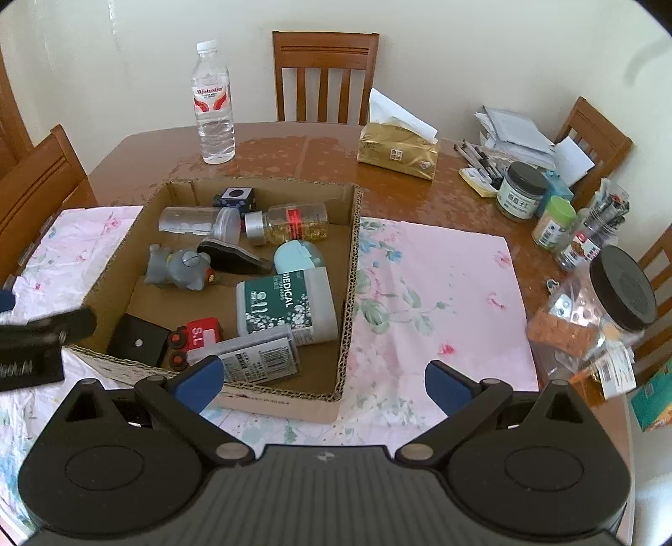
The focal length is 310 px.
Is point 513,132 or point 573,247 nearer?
point 573,247

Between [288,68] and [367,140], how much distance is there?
0.812 metres

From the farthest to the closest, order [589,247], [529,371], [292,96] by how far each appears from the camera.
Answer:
[292,96] > [589,247] > [529,371]

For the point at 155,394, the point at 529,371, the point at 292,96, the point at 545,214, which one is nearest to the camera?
the point at 155,394

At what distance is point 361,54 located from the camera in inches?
35.57

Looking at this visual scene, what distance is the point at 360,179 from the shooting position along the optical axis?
0.479 metres

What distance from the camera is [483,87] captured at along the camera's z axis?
97.4 cm

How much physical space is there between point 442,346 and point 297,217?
20.9 cm

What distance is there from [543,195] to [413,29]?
0.933 meters

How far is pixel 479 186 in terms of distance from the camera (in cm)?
46.8

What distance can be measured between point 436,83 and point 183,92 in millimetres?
1075

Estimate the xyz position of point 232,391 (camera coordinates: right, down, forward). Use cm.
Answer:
(-6.5, 7.2, 20.6)

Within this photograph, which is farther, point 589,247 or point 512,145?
point 512,145

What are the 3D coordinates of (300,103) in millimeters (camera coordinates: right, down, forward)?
(-98, -725, 1074)

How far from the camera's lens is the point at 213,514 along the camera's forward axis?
38 millimetres

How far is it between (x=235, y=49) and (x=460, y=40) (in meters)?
0.883

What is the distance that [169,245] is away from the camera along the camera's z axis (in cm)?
36.6

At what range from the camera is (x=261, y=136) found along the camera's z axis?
0.564 m

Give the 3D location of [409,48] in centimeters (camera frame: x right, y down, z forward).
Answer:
(32.2, -91.4, 90.4)

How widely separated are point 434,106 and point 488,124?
25.6 centimetres

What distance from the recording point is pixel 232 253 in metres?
0.315

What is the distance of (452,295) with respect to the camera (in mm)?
347

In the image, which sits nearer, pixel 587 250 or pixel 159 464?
pixel 159 464
